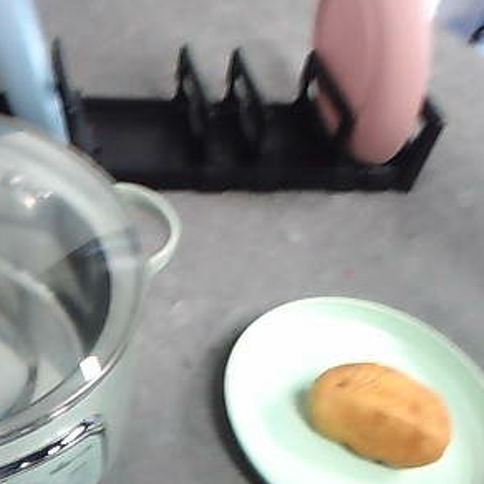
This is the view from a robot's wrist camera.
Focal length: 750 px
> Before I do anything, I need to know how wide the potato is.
About 6.1 cm.
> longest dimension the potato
About 9.2 cm.
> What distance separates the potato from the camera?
About 48.9 cm.
